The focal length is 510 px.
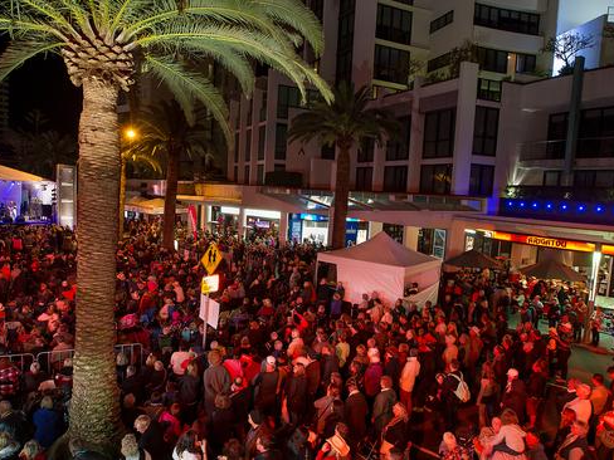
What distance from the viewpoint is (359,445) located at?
771cm

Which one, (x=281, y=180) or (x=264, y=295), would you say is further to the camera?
(x=281, y=180)

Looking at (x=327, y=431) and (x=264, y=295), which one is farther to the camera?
(x=264, y=295)

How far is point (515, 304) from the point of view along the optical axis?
17398mm

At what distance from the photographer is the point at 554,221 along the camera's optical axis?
804 inches

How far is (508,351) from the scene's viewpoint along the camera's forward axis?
34.4ft

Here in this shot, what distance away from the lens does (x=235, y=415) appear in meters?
7.90

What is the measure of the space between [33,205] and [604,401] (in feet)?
106

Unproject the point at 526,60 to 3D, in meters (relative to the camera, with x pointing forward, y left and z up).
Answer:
(34.83, -14.49, 11.21)

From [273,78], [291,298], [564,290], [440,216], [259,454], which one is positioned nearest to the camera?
[259,454]

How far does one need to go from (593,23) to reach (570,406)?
28.5m

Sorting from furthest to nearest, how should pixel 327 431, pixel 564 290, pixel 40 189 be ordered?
pixel 40 189
pixel 564 290
pixel 327 431

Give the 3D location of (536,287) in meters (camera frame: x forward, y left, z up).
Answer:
(18.46, -8.02, -2.01)

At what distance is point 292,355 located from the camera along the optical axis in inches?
370

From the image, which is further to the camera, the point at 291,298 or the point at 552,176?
the point at 552,176

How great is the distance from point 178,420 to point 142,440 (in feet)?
1.87

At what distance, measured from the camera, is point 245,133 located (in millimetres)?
44998

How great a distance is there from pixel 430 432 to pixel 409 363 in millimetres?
1210

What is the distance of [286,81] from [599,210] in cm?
2609

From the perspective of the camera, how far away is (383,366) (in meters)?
9.56

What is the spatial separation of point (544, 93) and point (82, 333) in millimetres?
25647

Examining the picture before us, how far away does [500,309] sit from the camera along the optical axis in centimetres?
1424

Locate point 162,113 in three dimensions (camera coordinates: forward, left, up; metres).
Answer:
(24.37, 6.94, 5.60)
